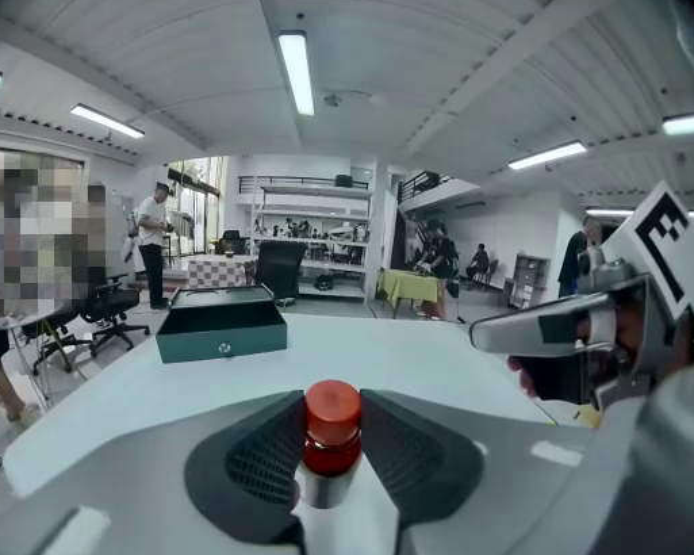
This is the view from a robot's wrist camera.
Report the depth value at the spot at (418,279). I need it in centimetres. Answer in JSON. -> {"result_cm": 277.2}
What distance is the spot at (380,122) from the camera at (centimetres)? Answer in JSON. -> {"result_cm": 269.7}
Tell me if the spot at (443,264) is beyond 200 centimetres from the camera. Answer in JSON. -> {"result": true}
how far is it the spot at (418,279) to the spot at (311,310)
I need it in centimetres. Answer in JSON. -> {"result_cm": 159.5}
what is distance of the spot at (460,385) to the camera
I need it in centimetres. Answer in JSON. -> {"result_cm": 31.7}
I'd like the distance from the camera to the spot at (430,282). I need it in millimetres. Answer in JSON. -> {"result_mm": 2784}
